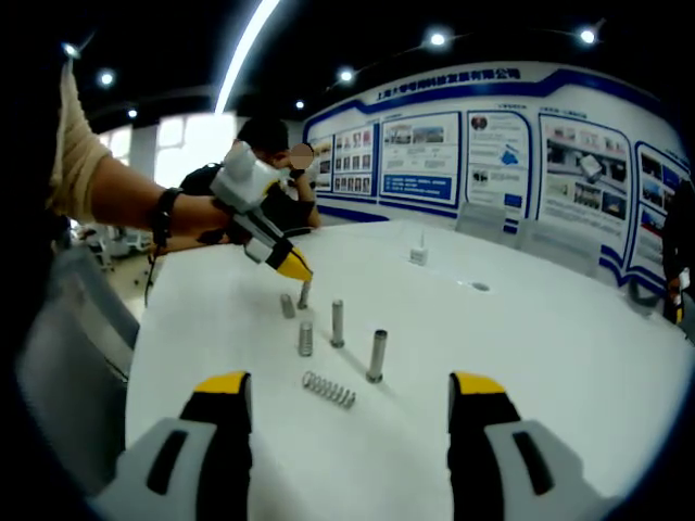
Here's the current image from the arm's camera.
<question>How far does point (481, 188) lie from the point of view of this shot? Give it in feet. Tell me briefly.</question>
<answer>The depth of point (481, 188) is 5.9 feet.</answer>
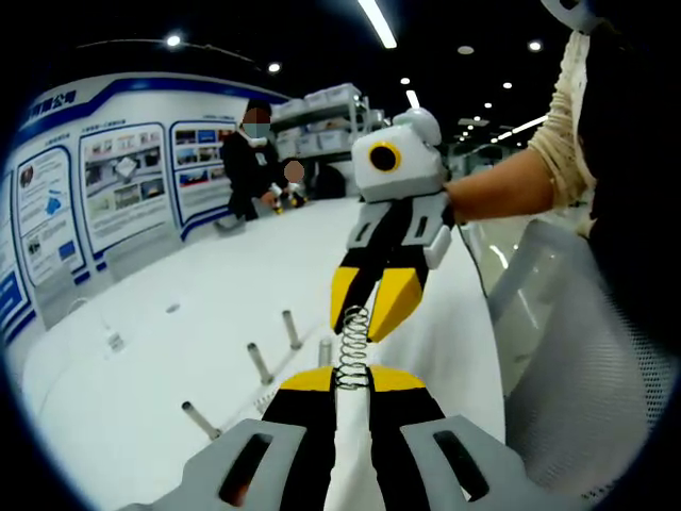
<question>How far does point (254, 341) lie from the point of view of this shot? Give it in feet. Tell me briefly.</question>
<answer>The depth of point (254, 341) is 1.0 feet.</answer>
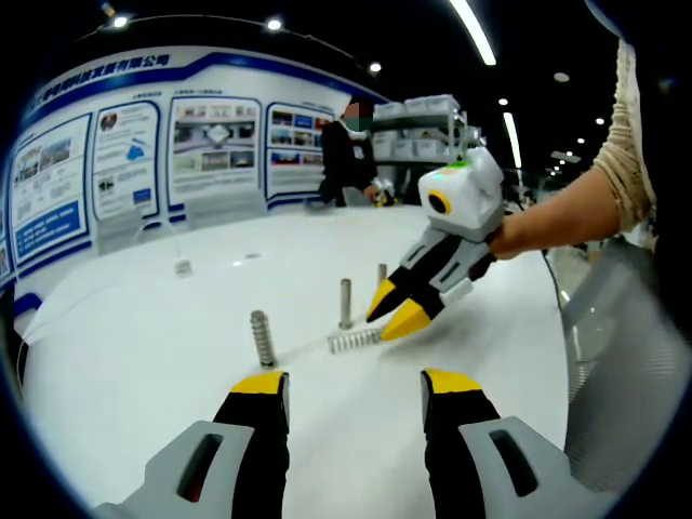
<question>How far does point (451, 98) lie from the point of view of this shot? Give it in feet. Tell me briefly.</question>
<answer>The depth of point (451, 98) is 6.0 feet.</answer>
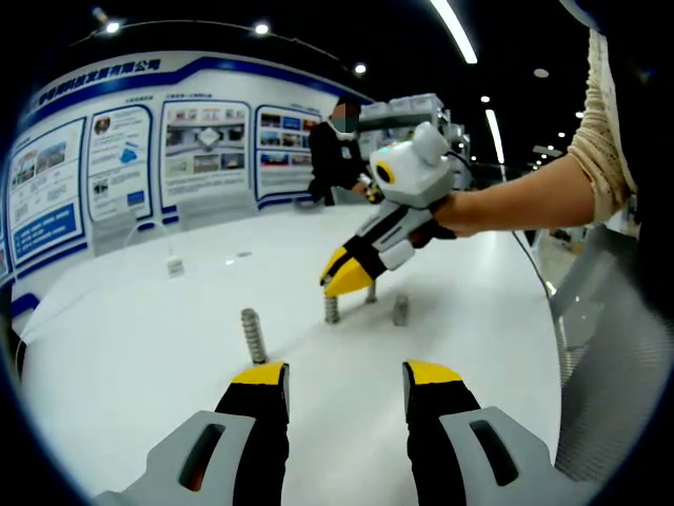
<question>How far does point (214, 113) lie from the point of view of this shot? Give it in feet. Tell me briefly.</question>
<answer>The depth of point (214, 113) is 5.1 feet.</answer>
